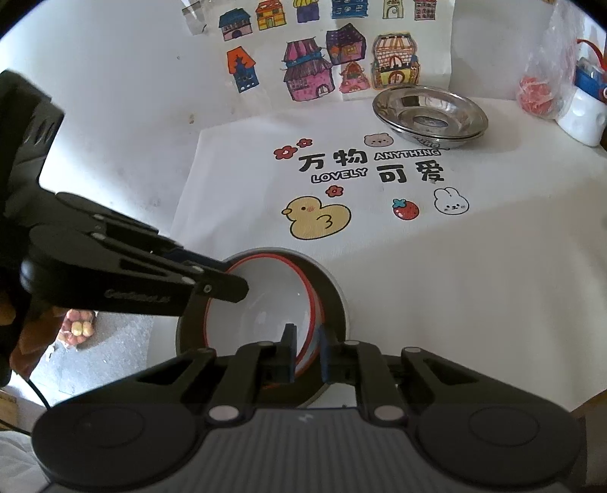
Measure the grey plate near <334, 292> to point <123, 200>, straight line.
25.0 inches

What's the depth of the grey plate near <334, 292> in this frame?
6.3 inches

Depth reading at point <142, 214>?
24.0 inches

Point <324, 160> is how far from the camera?
13.1 inches

Measure point <283, 285> to point <428, 104>, straight line.
14.4 inches

Could you estimate how far point <434, 65> is from the camera?
13.2 inches

What's the depth of point <123, 200> in this frame?
22.2 inches

